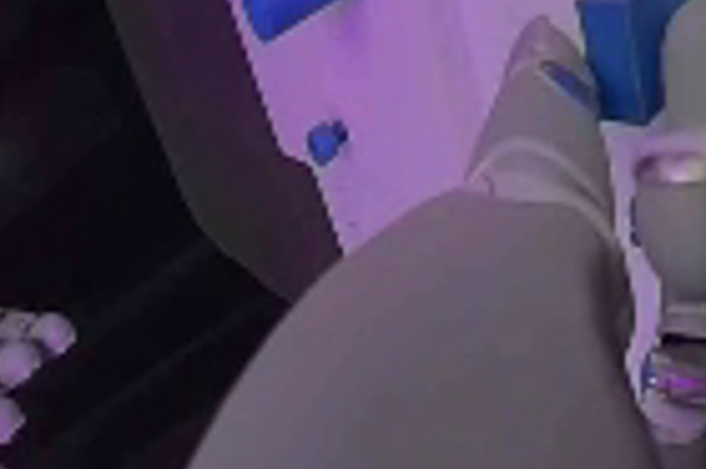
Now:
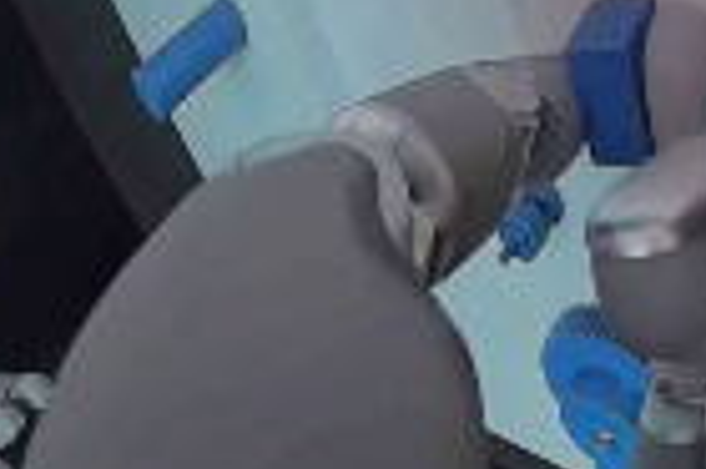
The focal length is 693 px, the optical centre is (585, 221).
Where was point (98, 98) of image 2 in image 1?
[158, 47]
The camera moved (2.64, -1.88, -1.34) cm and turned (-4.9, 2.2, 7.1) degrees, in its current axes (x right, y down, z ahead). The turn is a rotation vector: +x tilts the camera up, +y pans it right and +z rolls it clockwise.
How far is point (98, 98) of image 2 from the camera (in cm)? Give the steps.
Match in image 1: (158, 47)
Lens distortion: too large to triangulate
Depth by eye: about 40.0 cm
